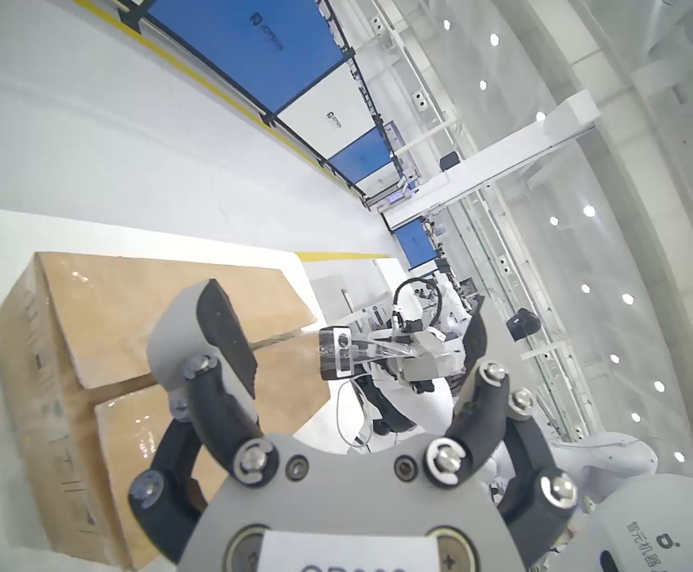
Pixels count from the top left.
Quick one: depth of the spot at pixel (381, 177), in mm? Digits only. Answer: 5523
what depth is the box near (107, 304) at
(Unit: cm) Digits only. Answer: 19.6
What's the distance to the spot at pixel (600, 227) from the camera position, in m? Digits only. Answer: 6.619
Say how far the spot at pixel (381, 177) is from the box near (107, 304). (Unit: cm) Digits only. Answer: 586.8
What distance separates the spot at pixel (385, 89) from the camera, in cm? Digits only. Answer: 727.9
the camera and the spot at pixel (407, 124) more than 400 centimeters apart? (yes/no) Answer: Yes
